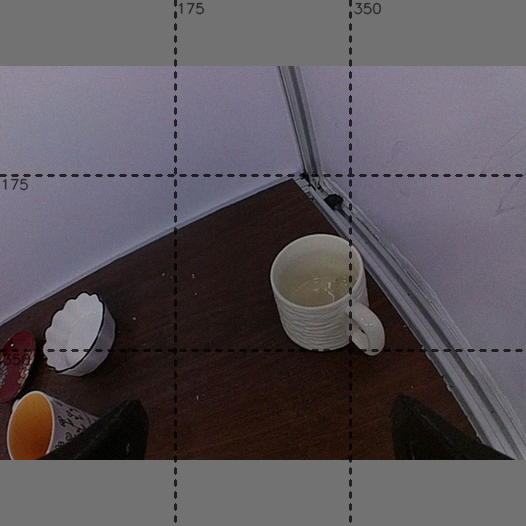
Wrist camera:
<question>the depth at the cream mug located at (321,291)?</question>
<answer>about 340 mm</answer>
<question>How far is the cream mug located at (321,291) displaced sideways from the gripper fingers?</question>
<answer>right by 63 mm</answer>
